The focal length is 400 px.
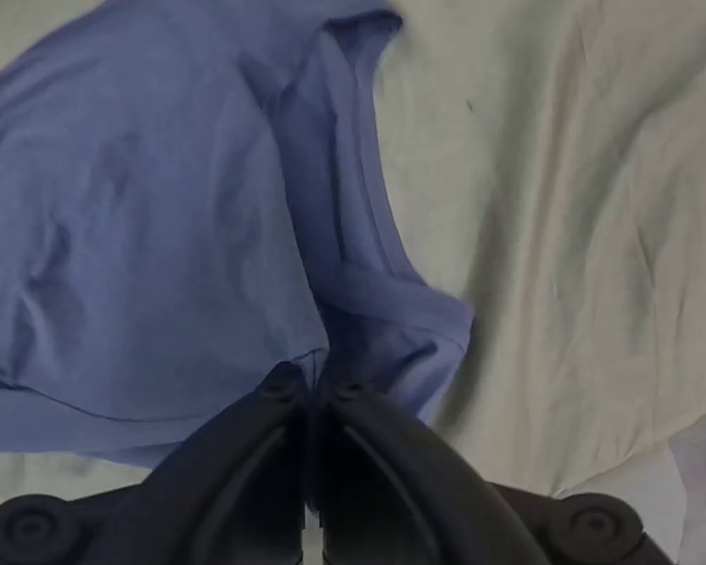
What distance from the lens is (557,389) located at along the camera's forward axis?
15.2 cm

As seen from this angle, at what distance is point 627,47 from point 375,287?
0.211m

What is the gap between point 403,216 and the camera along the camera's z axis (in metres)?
0.182

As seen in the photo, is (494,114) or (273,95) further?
(273,95)

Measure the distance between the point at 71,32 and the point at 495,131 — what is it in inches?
16.16

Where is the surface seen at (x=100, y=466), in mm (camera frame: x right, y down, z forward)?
(-133, 109, 179)

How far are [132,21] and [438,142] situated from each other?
29.0cm

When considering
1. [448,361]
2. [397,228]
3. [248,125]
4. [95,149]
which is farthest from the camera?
[95,149]

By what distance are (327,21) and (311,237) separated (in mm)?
135

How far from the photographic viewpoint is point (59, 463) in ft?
0.601

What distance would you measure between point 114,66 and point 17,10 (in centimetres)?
48.8

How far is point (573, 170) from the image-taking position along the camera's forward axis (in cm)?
17.0

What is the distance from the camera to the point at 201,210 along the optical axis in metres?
0.198

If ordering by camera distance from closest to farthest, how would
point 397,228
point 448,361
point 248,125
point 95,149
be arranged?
point 448,361 < point 397,228 < point 248,125 < point 95,149

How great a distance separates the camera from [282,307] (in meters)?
0.173

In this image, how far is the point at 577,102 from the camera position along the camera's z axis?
0.176 meters

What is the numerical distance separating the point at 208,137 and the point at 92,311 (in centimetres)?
12.4

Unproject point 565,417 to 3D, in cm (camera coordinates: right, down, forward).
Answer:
(8.8, 5.9, 14.9)

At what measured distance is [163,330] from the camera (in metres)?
0.189

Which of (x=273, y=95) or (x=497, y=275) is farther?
(x=273, y=95)

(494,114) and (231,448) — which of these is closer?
(231,448)

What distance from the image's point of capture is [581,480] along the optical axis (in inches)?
5.70

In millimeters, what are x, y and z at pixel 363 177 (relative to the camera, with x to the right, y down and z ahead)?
(5, -49, 184)
